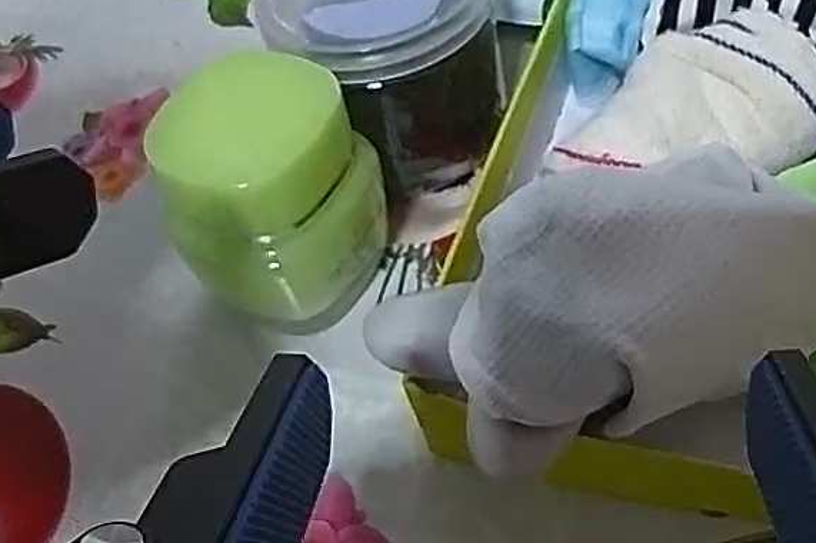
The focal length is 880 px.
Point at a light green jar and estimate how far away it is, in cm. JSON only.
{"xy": [267, 180], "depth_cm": 19.6}
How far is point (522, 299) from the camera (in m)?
0.163
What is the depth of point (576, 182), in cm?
17.9
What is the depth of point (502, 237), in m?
0.175
